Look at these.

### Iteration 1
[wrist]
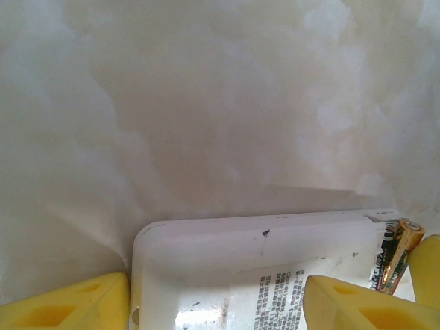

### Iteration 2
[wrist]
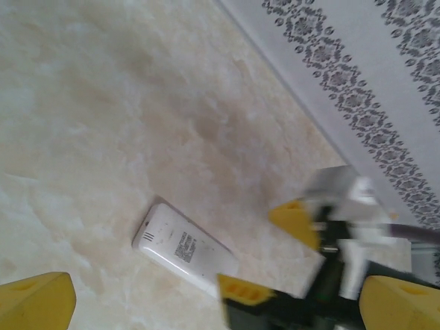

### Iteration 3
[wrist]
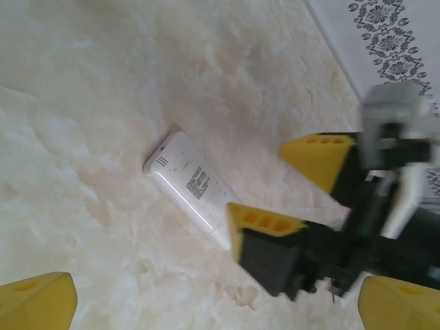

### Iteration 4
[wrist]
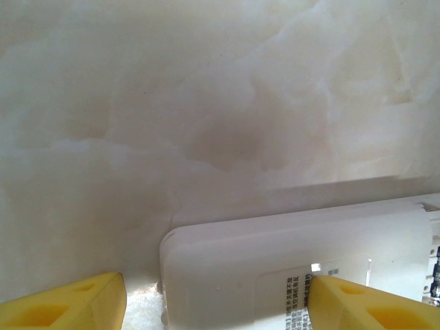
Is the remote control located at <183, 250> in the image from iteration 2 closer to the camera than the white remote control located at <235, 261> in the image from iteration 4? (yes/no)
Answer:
No
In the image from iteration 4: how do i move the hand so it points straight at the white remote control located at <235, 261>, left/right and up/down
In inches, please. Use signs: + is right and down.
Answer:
(0.2, -0.6)
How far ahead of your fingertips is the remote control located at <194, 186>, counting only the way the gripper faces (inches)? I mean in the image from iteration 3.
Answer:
7.0
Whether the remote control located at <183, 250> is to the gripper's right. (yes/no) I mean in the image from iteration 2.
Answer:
No
